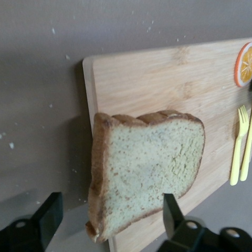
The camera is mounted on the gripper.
forward gripper travel left to the wooden cutting board at (178, 79) - 5 cm.
end effector line-up move for the wooden cutting board at (178, 79) - 6 cm right, 10 cm up.
